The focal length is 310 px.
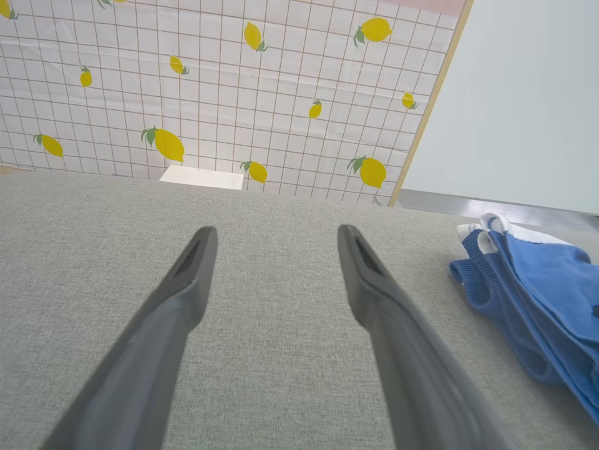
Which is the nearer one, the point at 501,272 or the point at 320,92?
the point at 501,272

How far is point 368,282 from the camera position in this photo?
0.275ft

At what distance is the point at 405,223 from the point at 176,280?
1.117ft

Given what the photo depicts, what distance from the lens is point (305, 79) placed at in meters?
0.75

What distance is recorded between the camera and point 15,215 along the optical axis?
0.26 meters

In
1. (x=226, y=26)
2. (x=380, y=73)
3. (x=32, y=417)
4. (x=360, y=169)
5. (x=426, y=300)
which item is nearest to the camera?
(x=32, y=417)

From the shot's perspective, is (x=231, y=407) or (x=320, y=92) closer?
(x=231, y=407)

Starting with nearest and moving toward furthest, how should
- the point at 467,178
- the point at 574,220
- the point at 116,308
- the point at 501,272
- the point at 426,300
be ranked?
the point at 116,308 → the point at 501,272 → the point at 426,300 → the point at 467,178 → the point at 574,220

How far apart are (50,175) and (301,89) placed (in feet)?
1.96

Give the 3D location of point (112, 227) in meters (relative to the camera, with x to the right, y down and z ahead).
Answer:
(-0.174, 0.002, 0.265)

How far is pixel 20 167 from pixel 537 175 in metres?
1.74

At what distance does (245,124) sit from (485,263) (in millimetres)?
685

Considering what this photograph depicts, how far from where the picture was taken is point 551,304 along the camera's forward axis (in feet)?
0.74

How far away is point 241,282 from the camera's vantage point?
238 millimetres

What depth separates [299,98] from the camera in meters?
0.77

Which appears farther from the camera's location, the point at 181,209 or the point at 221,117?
the point at 221,117

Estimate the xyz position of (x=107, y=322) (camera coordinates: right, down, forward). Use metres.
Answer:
(-0.125, 0.064, 0.187)

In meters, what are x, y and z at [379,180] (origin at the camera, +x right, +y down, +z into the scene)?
(0.234, -0.134, 0.929)

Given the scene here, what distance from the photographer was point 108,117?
29.48 inches

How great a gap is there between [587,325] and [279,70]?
0.72 m

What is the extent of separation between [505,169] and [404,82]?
0.62m

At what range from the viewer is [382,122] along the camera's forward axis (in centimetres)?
83.0

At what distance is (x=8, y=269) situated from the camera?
205 mm
